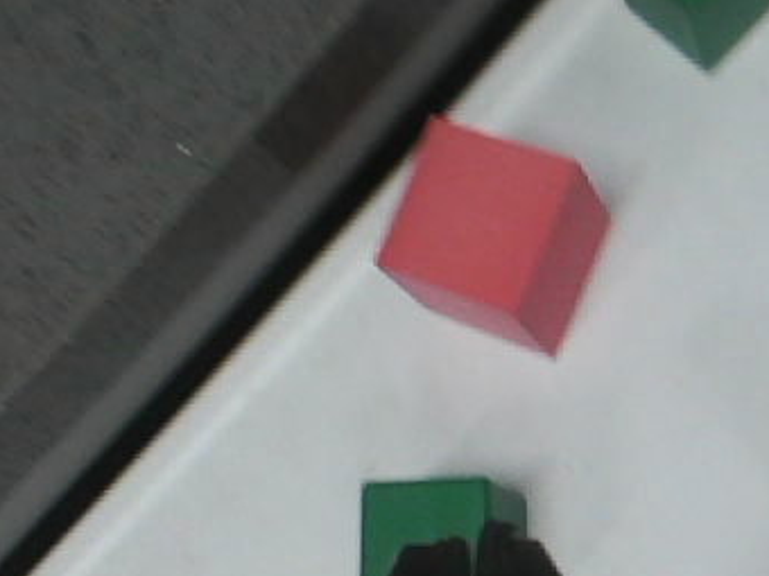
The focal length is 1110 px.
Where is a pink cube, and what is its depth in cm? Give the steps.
Position in the image: (498, 229)
Edges: (405, 198), (588, 268)
Size in the image = √((588 - 405)² + (268 - 198)²) = 196 px
Physical size ≈ 7.5 cm
Distance = focal length · physical size / size in the image = 1110 · 7.5 / 196 = 42.5 cm
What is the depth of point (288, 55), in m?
0.396
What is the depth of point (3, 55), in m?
0.444
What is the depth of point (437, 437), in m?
0.444
